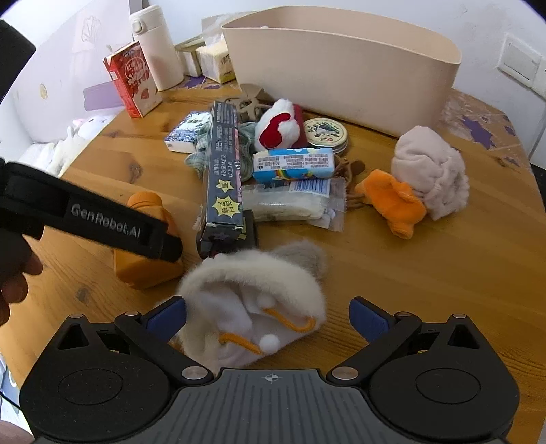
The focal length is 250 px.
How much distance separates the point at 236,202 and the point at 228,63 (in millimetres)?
299

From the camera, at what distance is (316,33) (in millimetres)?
173

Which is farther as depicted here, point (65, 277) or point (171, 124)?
point (171, 124)

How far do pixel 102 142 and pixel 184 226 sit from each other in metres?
0.262

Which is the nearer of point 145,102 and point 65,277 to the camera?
point 65,277

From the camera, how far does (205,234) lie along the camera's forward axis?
152mm

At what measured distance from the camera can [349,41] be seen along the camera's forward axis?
6.56 inches

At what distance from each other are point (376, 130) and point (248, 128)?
0.142 m

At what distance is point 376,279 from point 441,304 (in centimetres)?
5.7

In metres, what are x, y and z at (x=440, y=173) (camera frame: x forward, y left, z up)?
(0.148, -0.121, 0.047)

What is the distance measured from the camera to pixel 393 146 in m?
0.239

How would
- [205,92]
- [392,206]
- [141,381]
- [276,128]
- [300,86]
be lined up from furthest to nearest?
[205,92]
[300,86]
[276,128]
[392,206]
[141,381]

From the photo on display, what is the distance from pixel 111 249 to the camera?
211mm

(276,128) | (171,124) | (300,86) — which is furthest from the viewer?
(171,124)

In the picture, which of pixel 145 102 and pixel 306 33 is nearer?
pixel 306 33

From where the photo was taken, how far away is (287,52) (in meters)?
0.209

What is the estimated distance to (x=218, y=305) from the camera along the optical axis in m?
0.123

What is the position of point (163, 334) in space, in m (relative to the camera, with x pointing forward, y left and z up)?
(0.094, 0.046, -0.040)

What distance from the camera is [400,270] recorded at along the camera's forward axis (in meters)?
0.173

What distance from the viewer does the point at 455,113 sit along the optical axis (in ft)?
0.897

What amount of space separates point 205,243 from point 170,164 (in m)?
0.149

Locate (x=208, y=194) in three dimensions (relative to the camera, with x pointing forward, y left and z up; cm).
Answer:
(15.3, 3.9, 2.8)

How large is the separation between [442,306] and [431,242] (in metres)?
0.055
